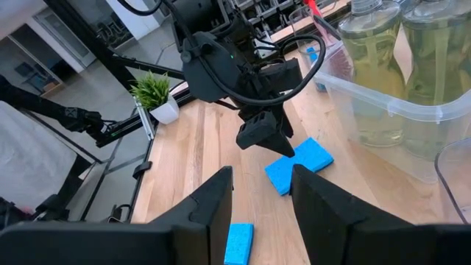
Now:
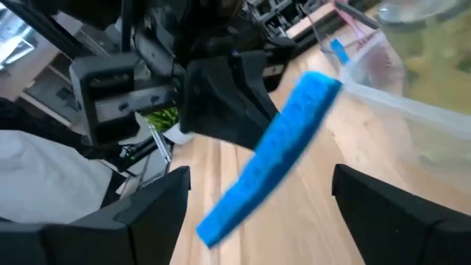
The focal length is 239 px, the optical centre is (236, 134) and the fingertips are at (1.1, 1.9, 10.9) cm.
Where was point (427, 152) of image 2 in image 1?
[367, 133]
